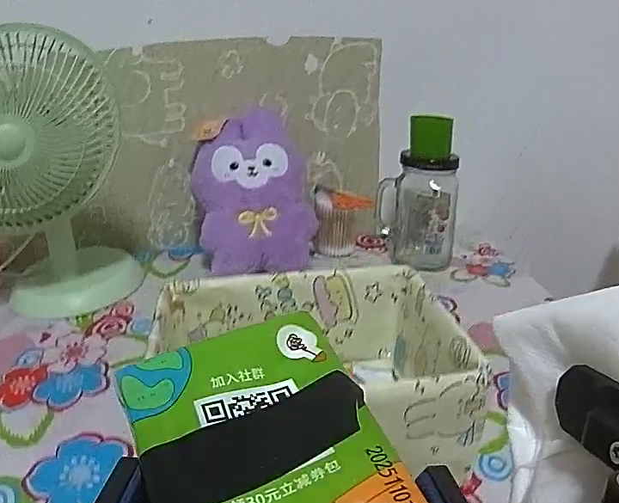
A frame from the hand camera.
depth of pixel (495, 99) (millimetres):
734
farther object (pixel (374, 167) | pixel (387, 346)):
pixel (374, 167)
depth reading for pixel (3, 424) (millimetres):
370
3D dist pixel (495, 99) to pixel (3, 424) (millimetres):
742
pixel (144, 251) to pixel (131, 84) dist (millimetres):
234
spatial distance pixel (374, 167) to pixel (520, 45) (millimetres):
299
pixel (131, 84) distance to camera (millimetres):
646
